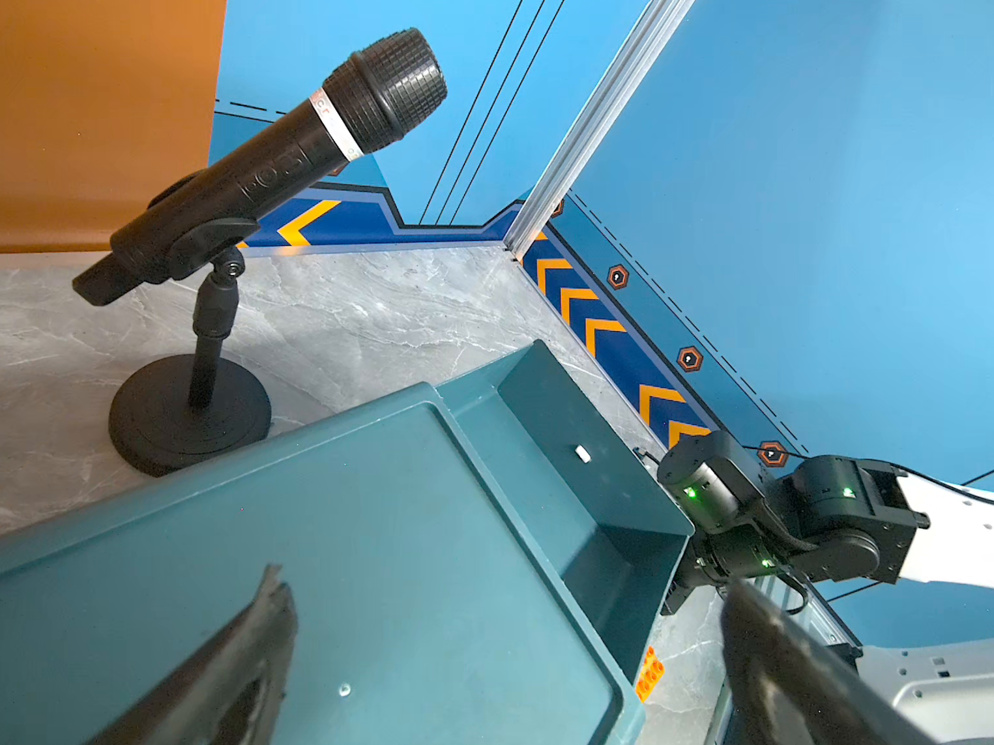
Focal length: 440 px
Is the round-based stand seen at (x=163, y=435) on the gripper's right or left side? Left
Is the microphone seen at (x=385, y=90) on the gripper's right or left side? Left
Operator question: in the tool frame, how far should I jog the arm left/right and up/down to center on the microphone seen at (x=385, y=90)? Left by 6.7 centimeters; up by 10.1 centimeters
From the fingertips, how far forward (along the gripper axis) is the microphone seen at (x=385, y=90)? 20.3 centimeters
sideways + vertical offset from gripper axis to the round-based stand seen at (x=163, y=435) Left by 27.9 centimeters; down by 12.2 centimeters
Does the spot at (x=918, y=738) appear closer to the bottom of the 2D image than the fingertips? Yes
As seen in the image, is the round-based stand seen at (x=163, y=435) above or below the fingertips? Above
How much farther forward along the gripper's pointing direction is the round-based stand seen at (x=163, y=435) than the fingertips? 22.3 centimeters
